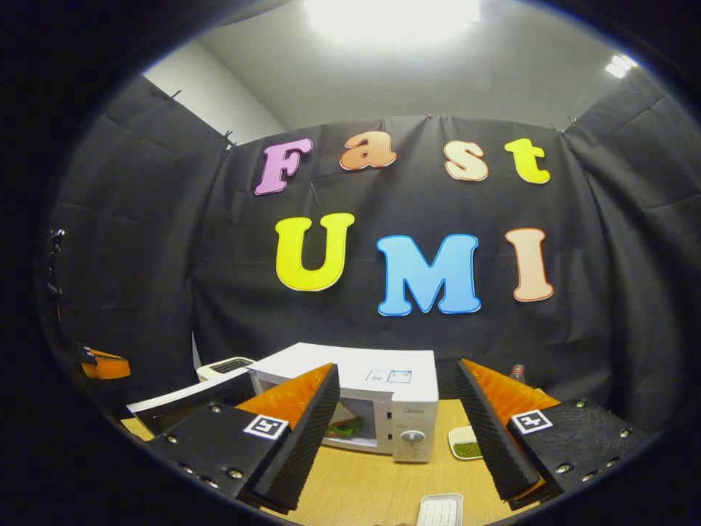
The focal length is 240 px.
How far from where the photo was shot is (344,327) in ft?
2.533

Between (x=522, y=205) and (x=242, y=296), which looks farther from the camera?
(x=242, y=296)

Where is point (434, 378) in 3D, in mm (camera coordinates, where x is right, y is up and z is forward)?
(161, -268, 395)

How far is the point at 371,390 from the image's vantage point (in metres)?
0.363

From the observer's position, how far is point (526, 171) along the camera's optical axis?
683 millimetres

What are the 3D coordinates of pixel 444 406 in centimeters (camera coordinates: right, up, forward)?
(27.0, -51.4, 55.5)

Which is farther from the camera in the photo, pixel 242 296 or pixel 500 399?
pixel 242 296

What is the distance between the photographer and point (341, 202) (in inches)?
33.50

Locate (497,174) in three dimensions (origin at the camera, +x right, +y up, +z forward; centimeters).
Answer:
(55.9, 40.8, 72.0)

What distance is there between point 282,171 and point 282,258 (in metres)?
0.472

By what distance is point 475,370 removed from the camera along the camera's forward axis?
0.121 metres

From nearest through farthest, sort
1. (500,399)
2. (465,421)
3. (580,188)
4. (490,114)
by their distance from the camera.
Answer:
(500,399) < (465,421) < (580,188) < (490,114)

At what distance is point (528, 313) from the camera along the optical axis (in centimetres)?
59.6

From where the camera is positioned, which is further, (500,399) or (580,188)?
(580,188)

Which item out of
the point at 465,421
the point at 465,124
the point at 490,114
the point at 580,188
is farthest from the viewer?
the point at 490,114

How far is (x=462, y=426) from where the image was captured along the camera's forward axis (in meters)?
0.423

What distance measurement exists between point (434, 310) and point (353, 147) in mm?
803

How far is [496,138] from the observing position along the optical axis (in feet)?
2.452

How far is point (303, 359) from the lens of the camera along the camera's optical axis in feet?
1.792

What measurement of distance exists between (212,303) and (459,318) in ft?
3.130

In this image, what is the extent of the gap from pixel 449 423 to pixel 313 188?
3.409 feet

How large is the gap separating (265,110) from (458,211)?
2372 mm

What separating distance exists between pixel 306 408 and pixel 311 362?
47.0 centimetres
